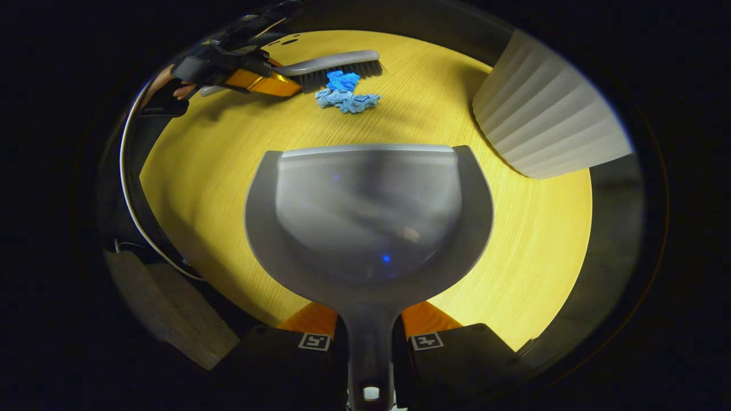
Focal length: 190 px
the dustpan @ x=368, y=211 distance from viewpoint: 16.1 centimeters
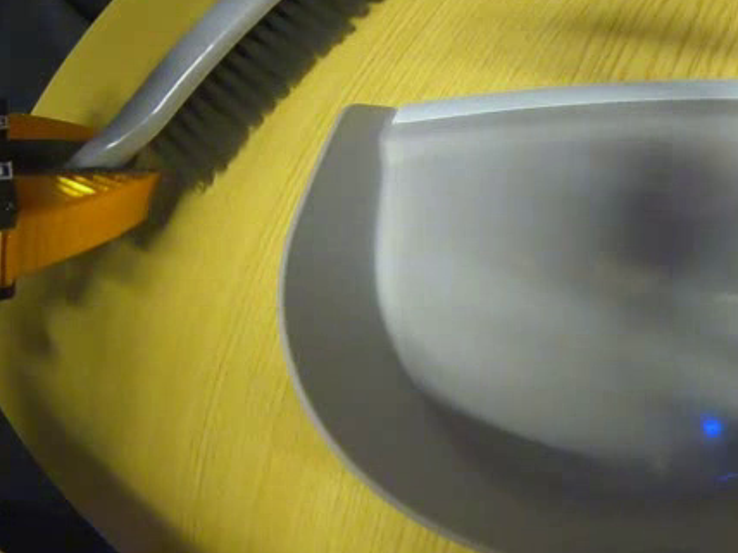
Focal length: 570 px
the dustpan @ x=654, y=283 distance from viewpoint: 14.1 centimeters
